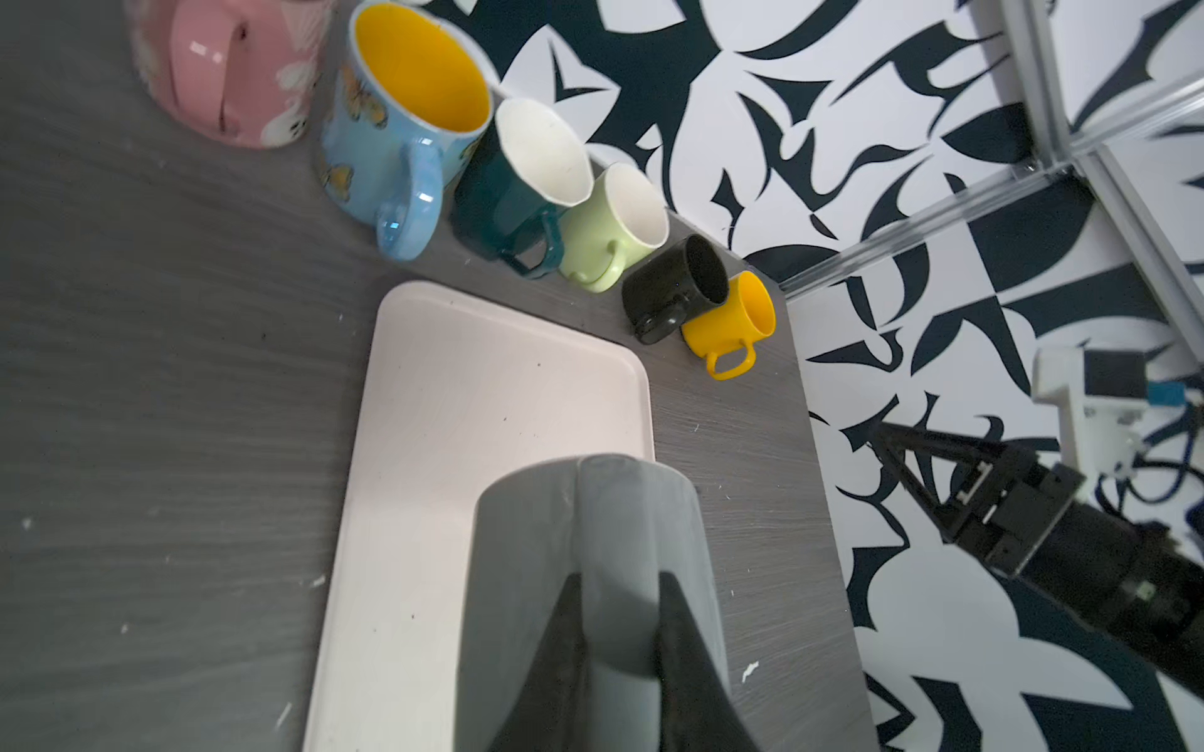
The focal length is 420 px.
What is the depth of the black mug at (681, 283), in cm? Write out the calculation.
Actual span ≈ 12.6 cm
Edge pixels: (627, 315), (722, 261)
Apparent span = √((722 − 627)² + (315 − 261)²) = 109 px
Distance from the camera = focal length × actual span ÷ apparent span = 420 × 12.6 ÷ 109 = 48.6 cm
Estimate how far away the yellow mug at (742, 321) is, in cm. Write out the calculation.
Actual span ≈ 11.4 cm
Edge pixels: (704, 358), (769, 296)
Apparent span = √((769 − 704)² + (358 − 296)²) = 90 px
Distance from the camera = focal length × actual span ÷ apparent span = 420 × 11.4 ÷ 90 = 53.2 cm
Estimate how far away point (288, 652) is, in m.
0.22
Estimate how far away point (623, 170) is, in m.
0.40
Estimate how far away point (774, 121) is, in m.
0.56
